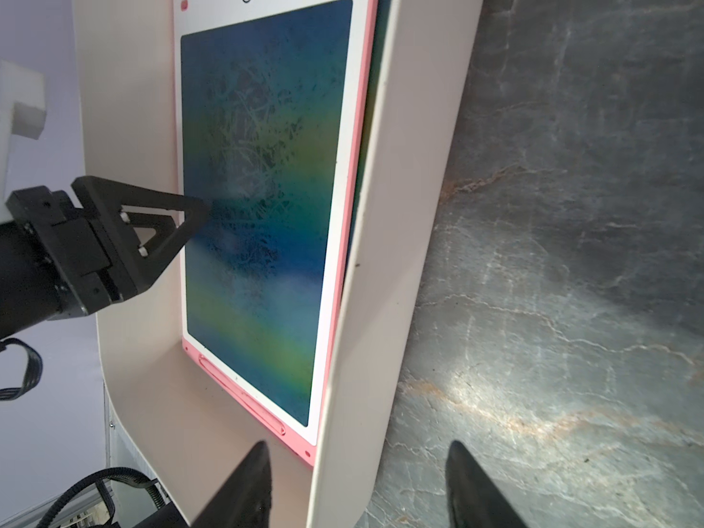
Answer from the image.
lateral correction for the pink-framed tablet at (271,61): left
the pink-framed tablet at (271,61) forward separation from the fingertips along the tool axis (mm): 150
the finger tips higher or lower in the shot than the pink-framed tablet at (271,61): lower
